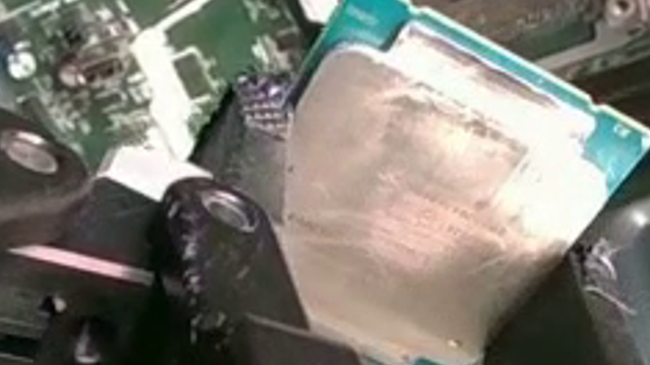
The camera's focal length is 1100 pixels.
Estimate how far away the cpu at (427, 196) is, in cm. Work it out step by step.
Real size ≈ 3.9 cm
Endpoints: (290, 120), (548, 264)
Size in the image = √((548 - 290)² + (264 - 120)²) = 295 px
Depth = focal length · real size / size in the image = 1100 · 3.9 / 295 = 14.5 cm
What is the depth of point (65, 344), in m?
0.108
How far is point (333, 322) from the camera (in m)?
0.157
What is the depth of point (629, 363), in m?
0.133
